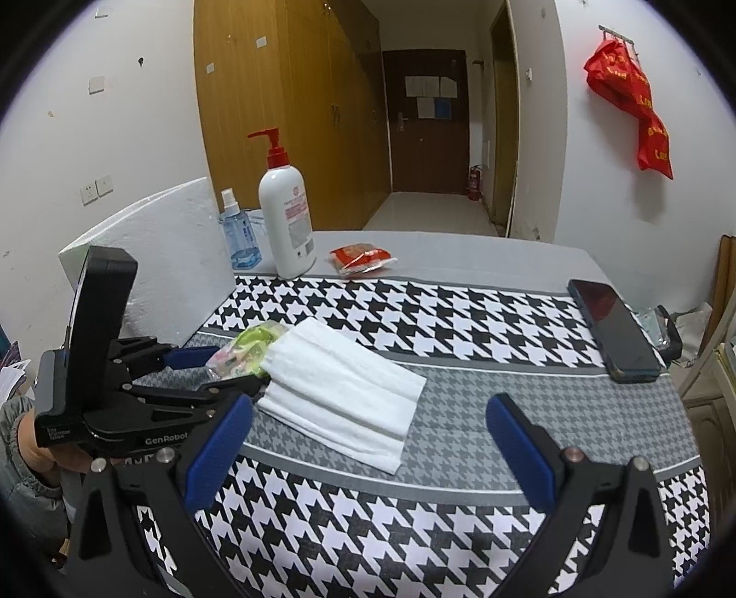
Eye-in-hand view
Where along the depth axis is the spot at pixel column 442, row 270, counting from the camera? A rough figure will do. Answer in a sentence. The camera is separated from the spot at pixel column 442, row 270 by 350 millimetres.
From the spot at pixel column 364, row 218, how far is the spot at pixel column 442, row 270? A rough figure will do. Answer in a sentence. Between the spot at pixel column 364, row 218 and the spot at pixel column 442, row 270, the distance is 2346 millimetres.
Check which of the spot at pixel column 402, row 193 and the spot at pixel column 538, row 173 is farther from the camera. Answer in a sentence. Checking the spot at pixel column 402, row 193 against the spot at pixel column 538, row 173, the farther from the camera turns out to be the spot at pixel column 402, row 193.
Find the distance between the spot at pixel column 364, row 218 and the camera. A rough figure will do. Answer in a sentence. Looking through the camera, the spot at pixel column 364, row 218 is about 2540 millimetres away.
